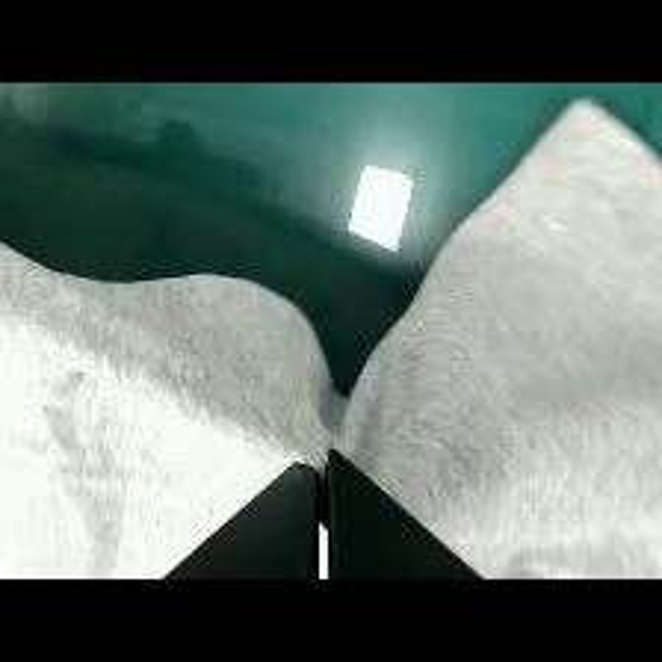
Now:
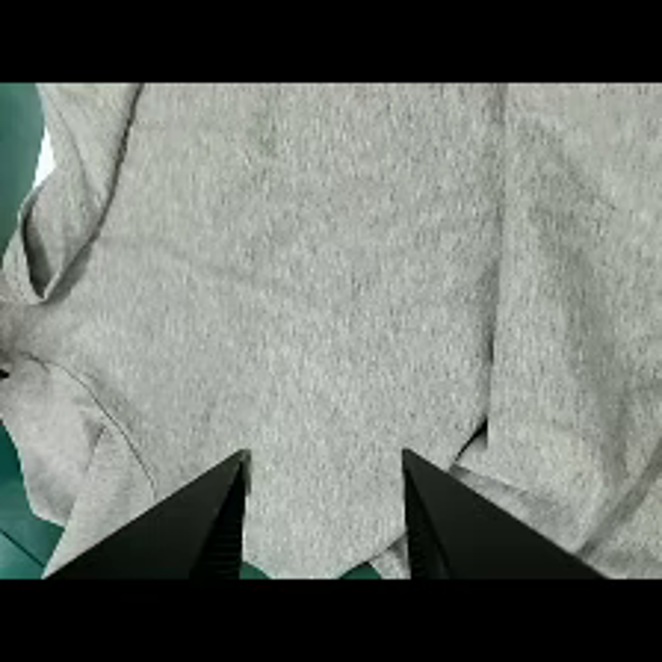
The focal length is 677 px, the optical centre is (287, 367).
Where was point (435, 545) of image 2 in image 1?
on the gripper
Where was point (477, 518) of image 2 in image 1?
on the gripper
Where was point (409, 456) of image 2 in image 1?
on the gripper
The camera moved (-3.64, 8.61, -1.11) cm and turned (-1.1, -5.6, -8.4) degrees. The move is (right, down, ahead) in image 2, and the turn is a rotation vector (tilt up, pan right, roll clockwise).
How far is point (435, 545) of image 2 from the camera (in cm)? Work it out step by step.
In image 1: it moves with the camera, so can't triangulate
Depth ~ 12.9 cm
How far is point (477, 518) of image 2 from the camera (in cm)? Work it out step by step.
In image 1: it moves with the camera, so can't triangulate
Depth ~ 12.3 cm
